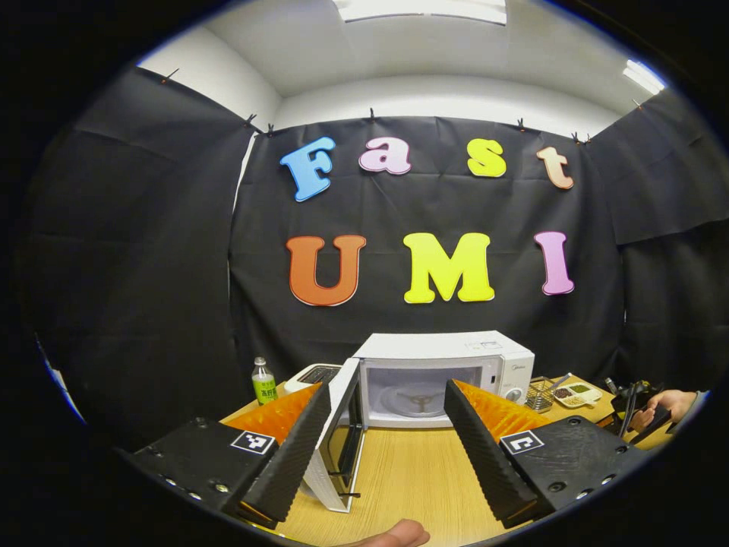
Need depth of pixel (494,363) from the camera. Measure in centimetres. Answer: Somewhere near 42.0 centimetres.
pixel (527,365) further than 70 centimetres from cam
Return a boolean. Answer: False
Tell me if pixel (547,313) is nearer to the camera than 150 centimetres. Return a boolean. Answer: True
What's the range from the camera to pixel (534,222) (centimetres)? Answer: 79.3 centimetres, roughly.
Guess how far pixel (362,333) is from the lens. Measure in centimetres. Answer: 84.4 centimetres from the camera.
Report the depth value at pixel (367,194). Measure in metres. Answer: Around 0.921 metres.
